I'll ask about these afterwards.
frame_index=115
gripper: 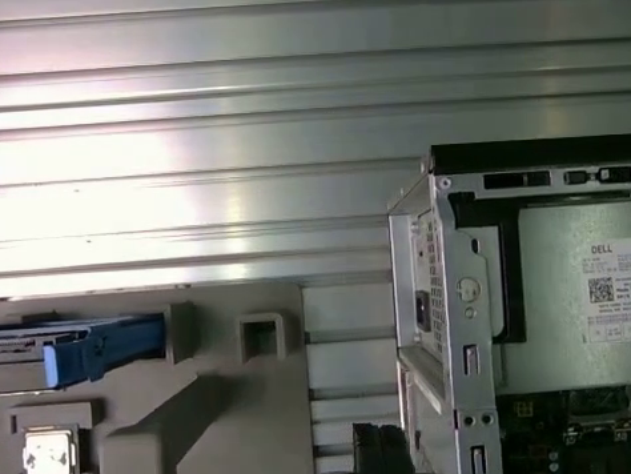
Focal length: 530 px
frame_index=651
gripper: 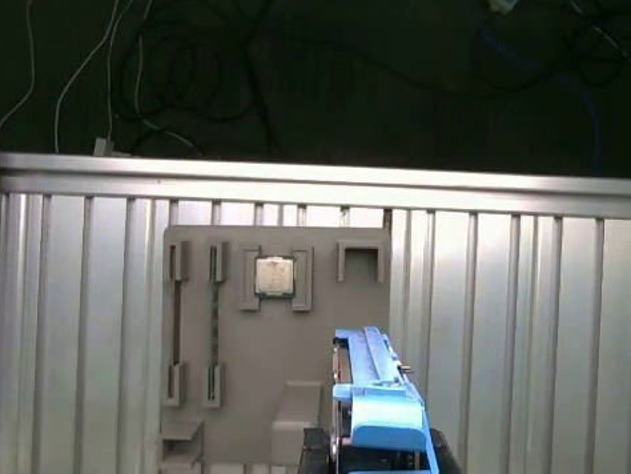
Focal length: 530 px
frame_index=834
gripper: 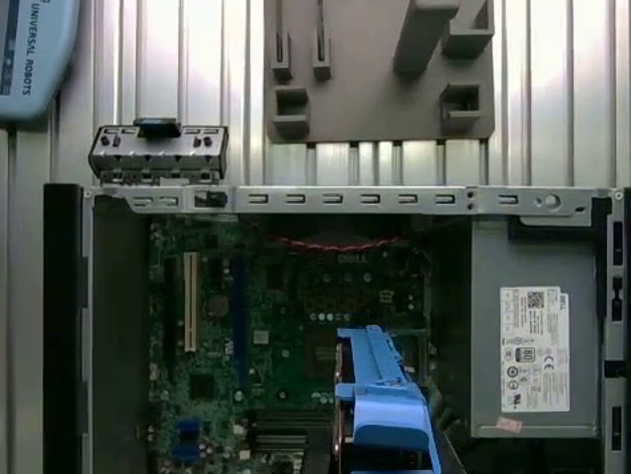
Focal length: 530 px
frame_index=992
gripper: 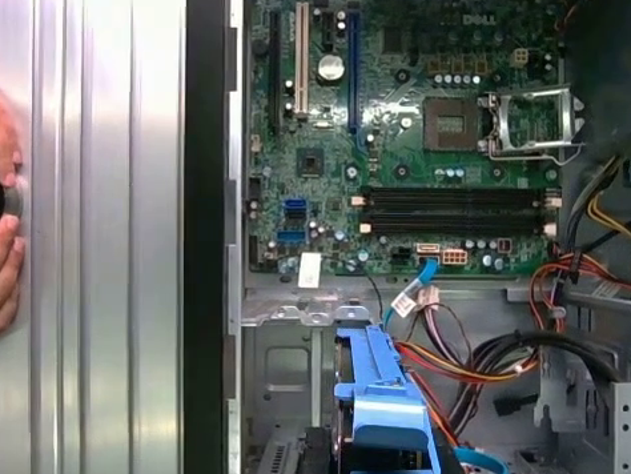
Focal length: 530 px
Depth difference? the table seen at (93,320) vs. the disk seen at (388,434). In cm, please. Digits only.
31.7
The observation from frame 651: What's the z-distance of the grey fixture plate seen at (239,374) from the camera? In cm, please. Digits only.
48.3
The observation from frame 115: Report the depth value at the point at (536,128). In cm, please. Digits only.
37.4
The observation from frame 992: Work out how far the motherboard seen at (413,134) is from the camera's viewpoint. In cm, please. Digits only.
41.1
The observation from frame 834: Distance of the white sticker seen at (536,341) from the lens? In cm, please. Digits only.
31.6
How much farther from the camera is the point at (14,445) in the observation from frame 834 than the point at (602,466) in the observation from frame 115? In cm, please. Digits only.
16.0
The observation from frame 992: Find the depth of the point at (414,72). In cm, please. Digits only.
41.2
